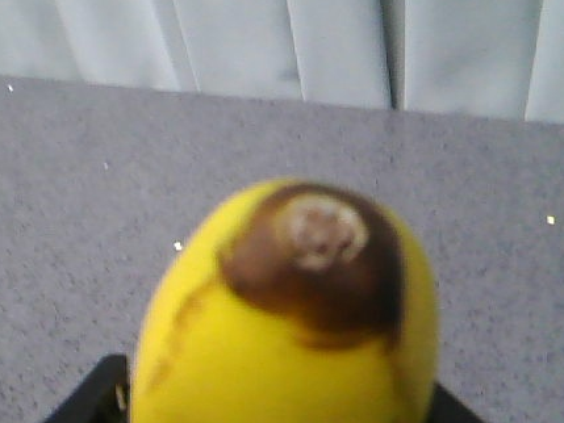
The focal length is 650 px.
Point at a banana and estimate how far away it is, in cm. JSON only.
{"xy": [287, 354], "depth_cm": 6.6}
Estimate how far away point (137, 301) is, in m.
0.429
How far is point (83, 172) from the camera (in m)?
0.569
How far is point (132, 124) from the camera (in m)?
0.625
